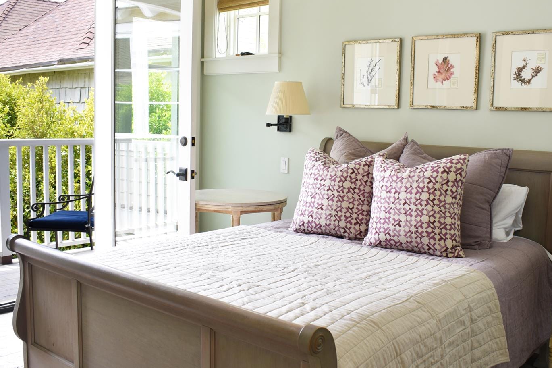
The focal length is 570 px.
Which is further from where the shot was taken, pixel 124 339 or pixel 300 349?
pixel 124 339

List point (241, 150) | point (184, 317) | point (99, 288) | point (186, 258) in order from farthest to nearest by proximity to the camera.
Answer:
point (241, 150) → point (186, 258) → point (99, 288) → point (184, 317)

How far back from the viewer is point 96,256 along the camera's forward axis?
7.44 ft

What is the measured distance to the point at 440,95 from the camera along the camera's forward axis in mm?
3085

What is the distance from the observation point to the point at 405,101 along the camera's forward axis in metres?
3.24

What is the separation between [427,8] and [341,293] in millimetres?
1943

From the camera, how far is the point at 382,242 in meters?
2.50

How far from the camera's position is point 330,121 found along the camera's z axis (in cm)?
359

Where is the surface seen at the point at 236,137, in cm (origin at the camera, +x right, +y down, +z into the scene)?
(-28, -33, 410)

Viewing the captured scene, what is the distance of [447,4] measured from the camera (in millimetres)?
3033

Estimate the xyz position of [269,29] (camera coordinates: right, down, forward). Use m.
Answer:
(-0.04, -1.03, 3.81)

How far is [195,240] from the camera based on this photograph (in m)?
2.63

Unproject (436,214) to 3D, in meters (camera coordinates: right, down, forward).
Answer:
(0.68, 0.13, 2.38)

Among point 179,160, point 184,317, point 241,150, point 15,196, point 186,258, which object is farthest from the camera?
point 15,196

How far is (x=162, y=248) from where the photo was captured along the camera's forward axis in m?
2.44

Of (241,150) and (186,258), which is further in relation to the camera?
(241,150)

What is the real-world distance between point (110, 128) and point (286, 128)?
112cm

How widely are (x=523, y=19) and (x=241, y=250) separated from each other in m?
1.80

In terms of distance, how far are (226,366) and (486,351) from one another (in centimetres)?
101

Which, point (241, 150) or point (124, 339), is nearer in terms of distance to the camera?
point (124, 339)

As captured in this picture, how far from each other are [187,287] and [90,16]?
23.9 feet

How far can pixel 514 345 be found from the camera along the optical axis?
7.38 feet

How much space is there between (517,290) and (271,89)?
7.10ft
